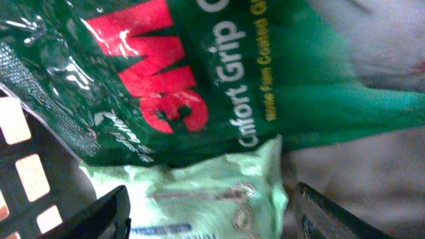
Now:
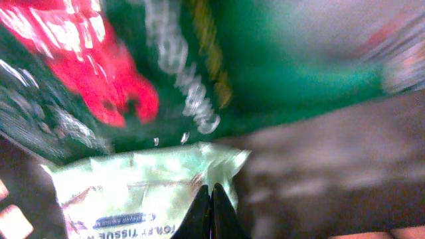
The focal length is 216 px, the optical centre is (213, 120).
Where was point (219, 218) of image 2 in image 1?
on the gripper
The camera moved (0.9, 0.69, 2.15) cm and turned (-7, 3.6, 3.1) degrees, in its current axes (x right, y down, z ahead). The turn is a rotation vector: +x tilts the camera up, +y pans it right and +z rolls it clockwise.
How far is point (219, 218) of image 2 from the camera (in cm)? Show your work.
Same point in image 1: it moves with the camera, so can't triangulate
Depth ≈ 6.8 cm
